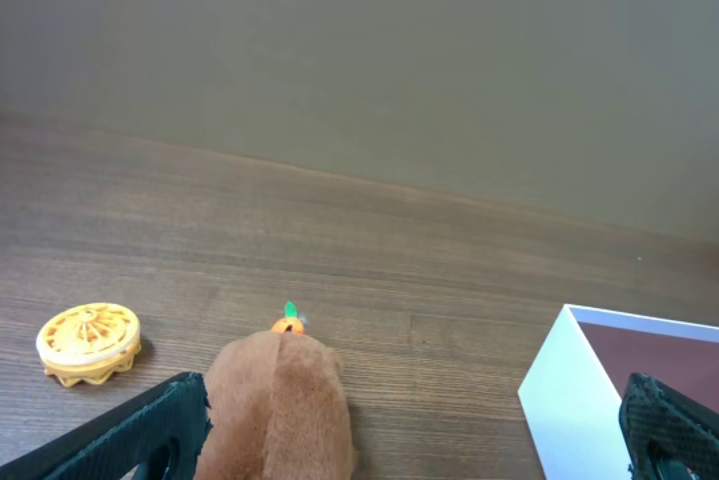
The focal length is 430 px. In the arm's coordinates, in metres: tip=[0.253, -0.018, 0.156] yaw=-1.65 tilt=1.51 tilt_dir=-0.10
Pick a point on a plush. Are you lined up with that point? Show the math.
Plush: at (280, 438)
Spot straight below the gripper: below the picture
Gap right in the picture: about -0.034 m
Gap up in the picture: about 0.050 m
Picture right, in the arm's axes = (cos(yaw), sin(yaw)) = (cos(-1.65), sin(-1.65)) = (-0.079, -0.997)
Picture up, in the arm's axes = (-sin(yaw), cos(yaw)) = (0.997, -0.079)
Move = gap right * picture right + gap up * picture up = -0.034 * (-0.079, -0.997) + 0.050 * (0.997, -0.079) = (0.053, 0.030) m
Goal = tip + move = (0.253, -0.018) + (0.053, 0.030) = (0.306, 0.012) m
Distance to move = sqrt(0.053^2 + 0.030^2) = 0.061 m
Lined up (within 0.02 m)? 0.061 >= 0.02, so no
